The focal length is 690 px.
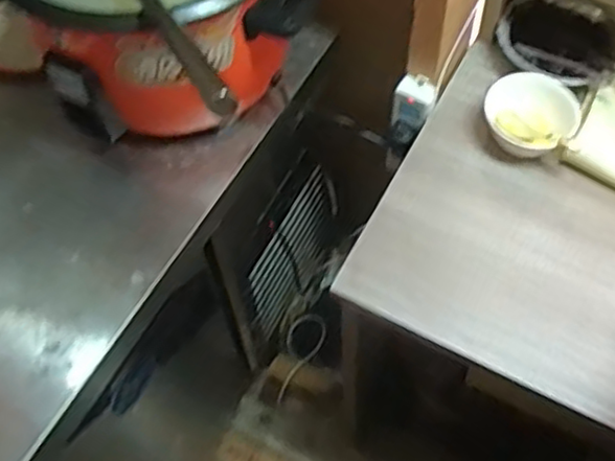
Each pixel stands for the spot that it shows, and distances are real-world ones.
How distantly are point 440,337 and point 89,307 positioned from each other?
38.5 cm

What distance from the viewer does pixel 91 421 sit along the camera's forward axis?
82.4 centimetres

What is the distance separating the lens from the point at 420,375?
123.5cm

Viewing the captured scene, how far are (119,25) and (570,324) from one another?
58.3 cm

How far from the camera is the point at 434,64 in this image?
34.66 inches

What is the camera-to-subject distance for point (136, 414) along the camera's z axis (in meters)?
0.932

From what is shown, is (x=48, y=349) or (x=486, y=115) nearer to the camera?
(x=48, y=349)

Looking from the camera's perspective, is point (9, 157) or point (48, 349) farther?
point (9, 157)

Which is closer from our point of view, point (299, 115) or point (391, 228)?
point (391, 228)

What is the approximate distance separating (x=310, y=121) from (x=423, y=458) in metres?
0.664

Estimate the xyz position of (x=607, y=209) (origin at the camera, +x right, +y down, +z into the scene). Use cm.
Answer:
(38.8, -2.7, 85.8)

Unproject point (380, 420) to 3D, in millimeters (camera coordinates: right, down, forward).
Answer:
(137, 331, 1288)

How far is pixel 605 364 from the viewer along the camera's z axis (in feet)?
2.486

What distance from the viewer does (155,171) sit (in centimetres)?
88.4

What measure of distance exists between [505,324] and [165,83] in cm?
46.8

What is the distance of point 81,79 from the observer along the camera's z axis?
2.530ft

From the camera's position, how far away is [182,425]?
111.3 cm

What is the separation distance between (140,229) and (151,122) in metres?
0.126

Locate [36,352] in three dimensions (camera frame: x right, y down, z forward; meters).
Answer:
(-0.270, 0.118, 0.772)

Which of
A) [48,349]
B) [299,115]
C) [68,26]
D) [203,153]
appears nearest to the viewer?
[68,26]

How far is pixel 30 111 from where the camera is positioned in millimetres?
931

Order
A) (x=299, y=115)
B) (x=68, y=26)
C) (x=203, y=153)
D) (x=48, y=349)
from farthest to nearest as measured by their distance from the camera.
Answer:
(x=299, y=115) → (x=203, y=153) → (x=48, y=349) → (x=68, y=26)

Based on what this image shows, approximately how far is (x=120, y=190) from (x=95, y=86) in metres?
0.150
